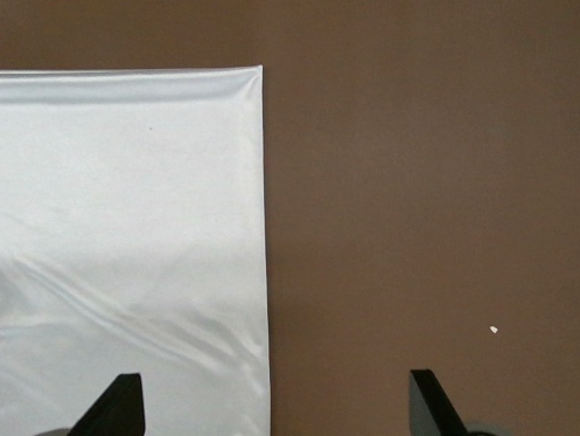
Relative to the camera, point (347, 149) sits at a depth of 22 in.
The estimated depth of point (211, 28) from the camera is 23 in.
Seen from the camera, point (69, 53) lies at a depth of 23 in.
